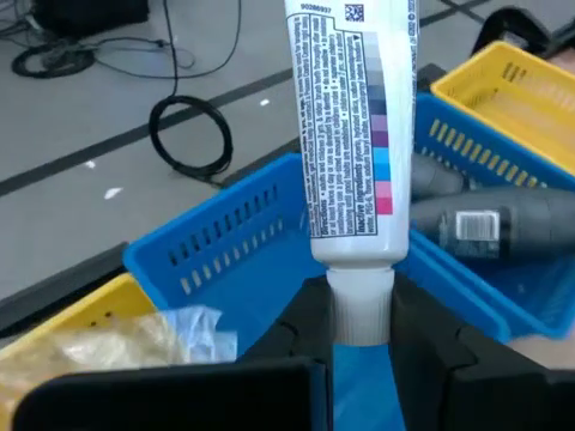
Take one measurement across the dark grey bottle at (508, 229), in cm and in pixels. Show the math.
True size ≈ 4.0 cm
Edge pixels: (508, 187), (508, 258)
Apparent size = 258 − 187 = 71 px
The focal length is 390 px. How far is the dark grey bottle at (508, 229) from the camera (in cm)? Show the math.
Depth = focal length × true size / apparent size = 390 × 4.0 / 71 = 22.0 cm
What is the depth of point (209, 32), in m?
1.970
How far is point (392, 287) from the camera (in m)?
0.095
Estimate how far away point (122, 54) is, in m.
1.795
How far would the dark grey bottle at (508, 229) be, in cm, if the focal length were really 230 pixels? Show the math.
Depth = focal length × true size / apparent size = 230 × 4.0 / 71 = 13.0 cm
